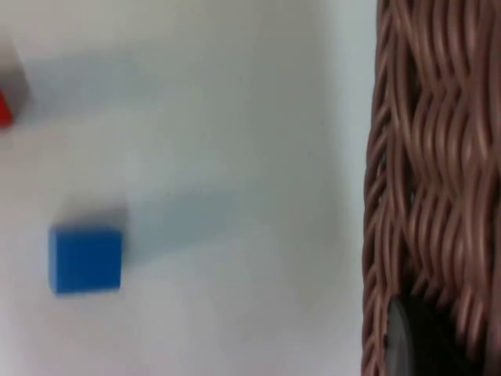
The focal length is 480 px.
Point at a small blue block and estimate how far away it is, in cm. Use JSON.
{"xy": [84, 254], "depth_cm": 22.0}
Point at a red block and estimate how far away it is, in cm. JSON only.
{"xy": [5, 115], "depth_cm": 20.5}
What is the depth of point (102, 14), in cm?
24.9
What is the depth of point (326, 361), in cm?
32.2
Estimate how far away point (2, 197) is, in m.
0.229
